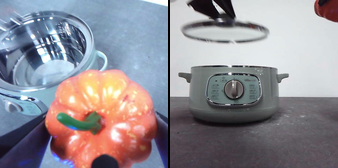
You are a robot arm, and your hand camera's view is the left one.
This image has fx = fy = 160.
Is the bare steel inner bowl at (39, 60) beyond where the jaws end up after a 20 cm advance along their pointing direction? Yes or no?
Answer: Yes
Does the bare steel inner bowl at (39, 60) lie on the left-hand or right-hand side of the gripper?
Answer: The bare steel inner bowl at (39, 60)? left.
